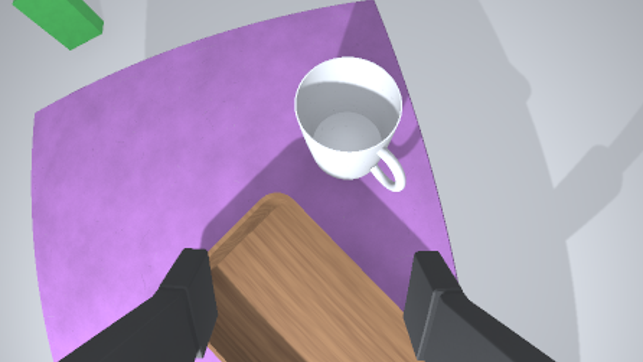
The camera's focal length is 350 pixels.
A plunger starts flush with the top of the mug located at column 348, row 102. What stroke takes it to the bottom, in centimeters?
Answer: 11.5 centimeters
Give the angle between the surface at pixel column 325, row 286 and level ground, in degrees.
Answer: 0 deg
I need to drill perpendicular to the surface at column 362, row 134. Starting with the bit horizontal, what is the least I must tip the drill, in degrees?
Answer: 90 deg
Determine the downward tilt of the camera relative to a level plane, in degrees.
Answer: 77 deg
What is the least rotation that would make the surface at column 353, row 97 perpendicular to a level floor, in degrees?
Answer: 3 deg
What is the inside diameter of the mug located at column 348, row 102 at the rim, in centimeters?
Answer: 8.9 centimeters
